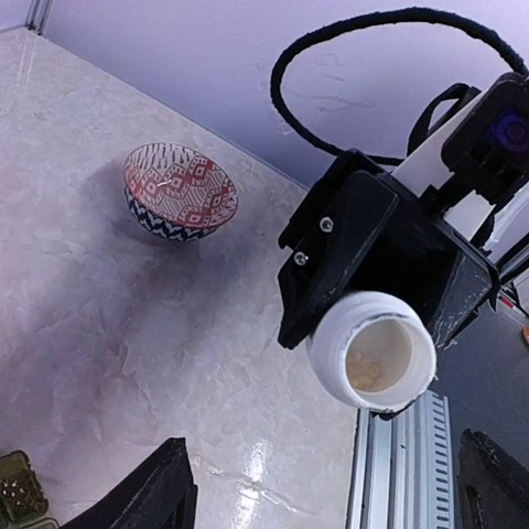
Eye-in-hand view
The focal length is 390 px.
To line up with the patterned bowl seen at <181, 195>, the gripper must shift left.
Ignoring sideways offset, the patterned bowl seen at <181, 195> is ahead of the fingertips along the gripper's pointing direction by 325 mm.
